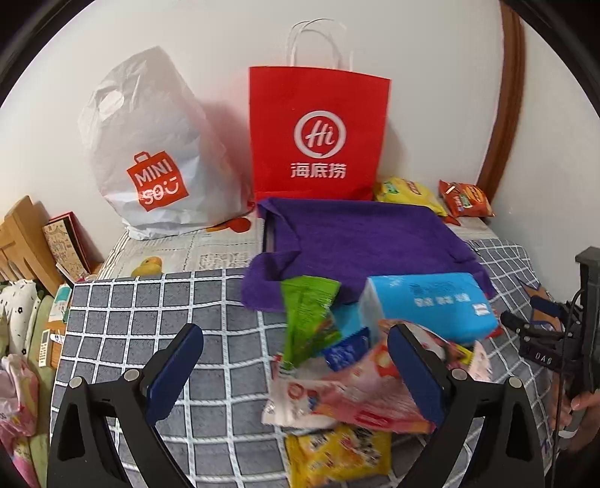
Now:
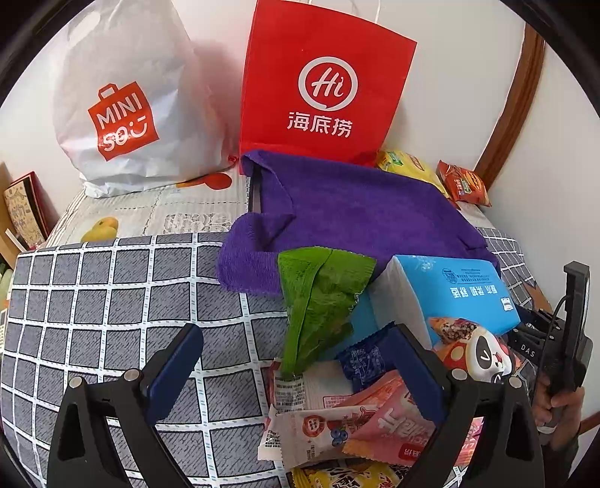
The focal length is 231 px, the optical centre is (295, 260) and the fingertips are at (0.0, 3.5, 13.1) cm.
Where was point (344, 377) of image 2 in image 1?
[327, 367]
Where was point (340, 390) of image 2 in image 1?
[323, 375]
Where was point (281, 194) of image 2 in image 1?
[289, 234]
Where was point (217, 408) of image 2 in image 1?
[238, 389]
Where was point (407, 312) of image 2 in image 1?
[374, 319]
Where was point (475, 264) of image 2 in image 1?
[448, 277]
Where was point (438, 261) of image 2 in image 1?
[407, 278]
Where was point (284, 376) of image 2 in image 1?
[285, 366]
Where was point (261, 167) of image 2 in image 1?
[272, 213]
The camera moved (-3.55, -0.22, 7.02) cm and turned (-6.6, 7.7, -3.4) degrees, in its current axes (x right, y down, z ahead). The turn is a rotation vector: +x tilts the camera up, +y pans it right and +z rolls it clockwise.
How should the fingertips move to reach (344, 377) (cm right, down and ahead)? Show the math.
In image 1: (327, 367)
Lens distortion: too large to triangulate
Depth ~ 14.2 cm
Right of the camera ~ 3.4 cm
Down from the camera ~ 8.0 cm
Offset = (right, down, depth) - fingertips = (3.4, 8.0, 14.2) - (0.0, 3.5, 13.1) = (3.4, 4.5, 1.1) cm
Would the fingertips close on that exact spot? no
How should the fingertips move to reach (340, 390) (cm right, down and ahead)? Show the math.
In image 1: (323, 375)
Lens distortion: significant, but it mostly cancels in the depth
With the camera's turn undone = (323, 375) rotated by (6.6, -7.7, 3.4) degrees = (285, 343)
Parallax in x = 285 - 340 = -55 px
Pixels from centre = 285 - 295 = -10 px
Depth = (focal length * move right - pixels from centre * move ahead) / parallax = (231 * (-3.55) - (-10) * 7.02) / (-55) = (-820.05 - (-70.2)) / (-55) = -749.85 / (-55) = 13.6 cm
Right of the camera ~ 3.0 cm
Down from the camera ~ 8.7 cm
Offset = (right, down, depth) - fingertips = (3.0, 8.7, 13.6) - (0.0, 3.5, 13.1) = (3.0, 5.2, 0.5) cm
Would the fingertips close on that exact spot? no
